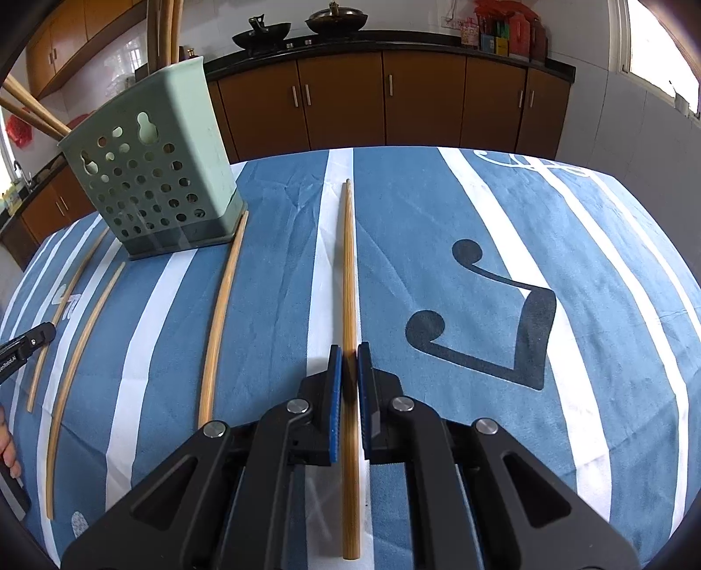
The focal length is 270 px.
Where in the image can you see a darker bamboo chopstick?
(349, 263)

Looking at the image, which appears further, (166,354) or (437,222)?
(437,222)

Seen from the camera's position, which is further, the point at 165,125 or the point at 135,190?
the point at 135,190

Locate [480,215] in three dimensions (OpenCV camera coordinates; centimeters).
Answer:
(10.5, -5.6, 19.7)

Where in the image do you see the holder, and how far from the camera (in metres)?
(167,176), 0.143 metres

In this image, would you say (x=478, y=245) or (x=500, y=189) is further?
(x=500, y=189)

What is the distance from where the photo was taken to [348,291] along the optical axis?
152 millimetres

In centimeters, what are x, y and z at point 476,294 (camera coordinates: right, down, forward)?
(7.4, 0.6, 14.8)

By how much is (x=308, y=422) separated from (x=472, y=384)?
81 mm

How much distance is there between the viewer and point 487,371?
0.385 ft

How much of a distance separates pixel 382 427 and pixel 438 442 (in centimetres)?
1.8

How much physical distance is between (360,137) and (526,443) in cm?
134.1

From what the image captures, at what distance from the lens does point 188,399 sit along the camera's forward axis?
0.381 ft

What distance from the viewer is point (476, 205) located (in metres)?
0.206

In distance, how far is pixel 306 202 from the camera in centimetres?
21.8

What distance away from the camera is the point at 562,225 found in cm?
18.7

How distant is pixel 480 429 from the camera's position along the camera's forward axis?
0.209 ft

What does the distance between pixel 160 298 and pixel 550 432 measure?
0.255 m

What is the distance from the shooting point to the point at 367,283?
15.9 centimetres
